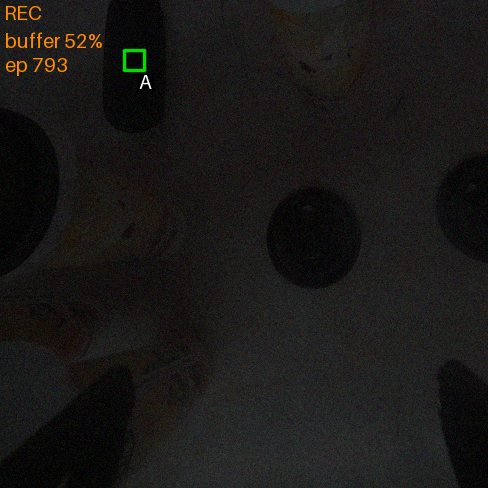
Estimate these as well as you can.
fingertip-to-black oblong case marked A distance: 37cm.
